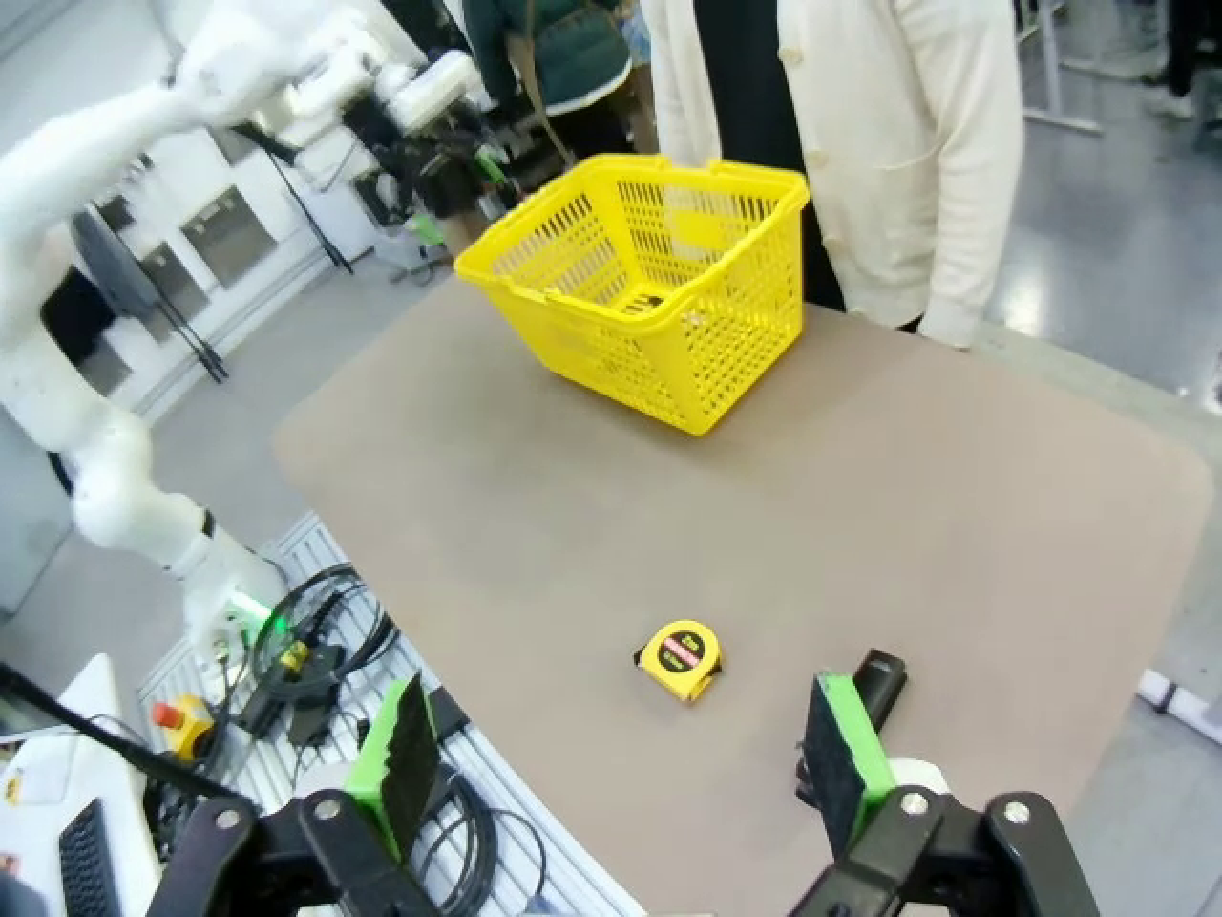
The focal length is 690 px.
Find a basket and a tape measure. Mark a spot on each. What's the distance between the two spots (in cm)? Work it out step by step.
Basket: at (646, 276), depth ~ 91.3 cm
Tape measure: at (680, 658), depth ~ 53.5 cm
Gap in the image plane ~ 41.3 cm
Depth gap = 91.3 - 53.5 = 37.8 cm
Total distance = sqrt(gap in the image plane**2 + depth gap**2) = sqrt(41.3**2 + 37.8**2) = 56.0 cm
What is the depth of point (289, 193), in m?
3.89
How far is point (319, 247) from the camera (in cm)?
417.8
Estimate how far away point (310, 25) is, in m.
0.46
